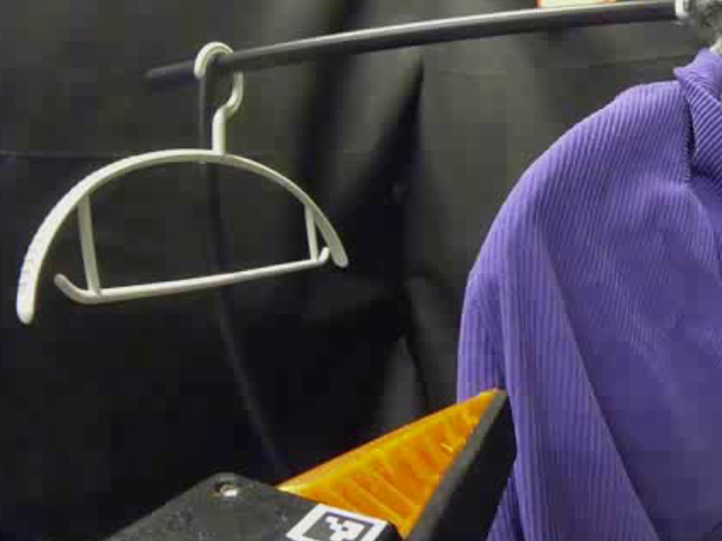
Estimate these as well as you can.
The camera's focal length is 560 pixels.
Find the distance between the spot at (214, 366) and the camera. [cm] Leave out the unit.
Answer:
62.7
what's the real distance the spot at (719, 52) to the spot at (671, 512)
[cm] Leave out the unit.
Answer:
34.5
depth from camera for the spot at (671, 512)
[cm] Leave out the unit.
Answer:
25.7
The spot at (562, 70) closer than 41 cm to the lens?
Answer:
no
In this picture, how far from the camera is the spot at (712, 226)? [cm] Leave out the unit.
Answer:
23.7
